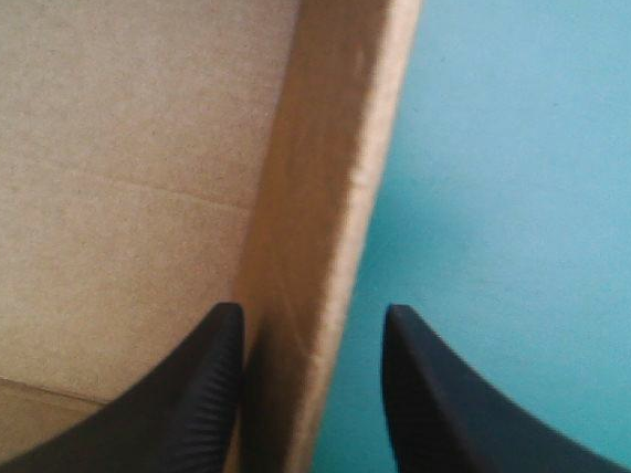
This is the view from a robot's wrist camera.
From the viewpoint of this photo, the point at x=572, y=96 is 17.3 cm away.
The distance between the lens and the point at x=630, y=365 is 19.3 cm.
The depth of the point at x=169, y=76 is 17.4 cm.
